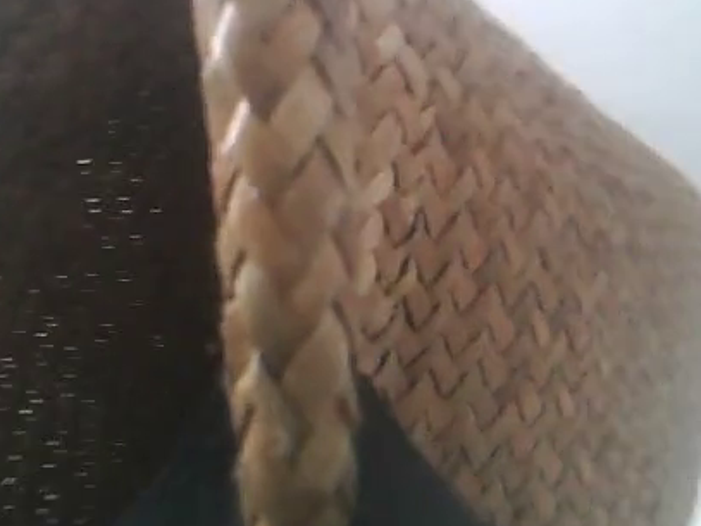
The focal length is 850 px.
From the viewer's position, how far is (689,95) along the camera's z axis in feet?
2.48

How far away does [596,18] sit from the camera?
767 mm

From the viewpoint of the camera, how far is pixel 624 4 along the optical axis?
29.34 inches

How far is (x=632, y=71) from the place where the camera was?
774 millimetres

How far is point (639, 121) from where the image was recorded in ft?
2.60
